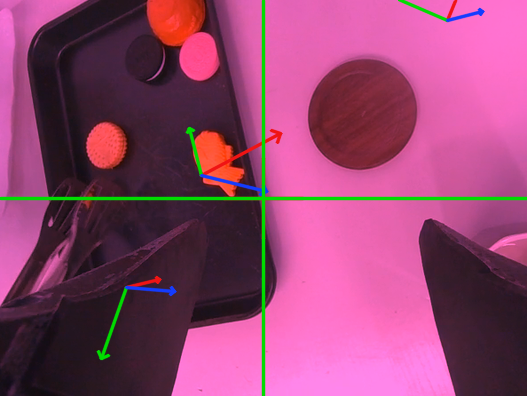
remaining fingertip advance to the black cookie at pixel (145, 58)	25.7 centimetres.
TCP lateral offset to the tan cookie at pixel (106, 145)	Left: 21.5 centimetres.
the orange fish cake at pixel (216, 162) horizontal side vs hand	Left.
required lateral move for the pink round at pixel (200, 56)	Left.
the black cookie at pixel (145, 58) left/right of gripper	Left.
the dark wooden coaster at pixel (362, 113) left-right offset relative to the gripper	Right: 3.8 centimetres.
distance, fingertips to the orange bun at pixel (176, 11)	29.6 centimetres.
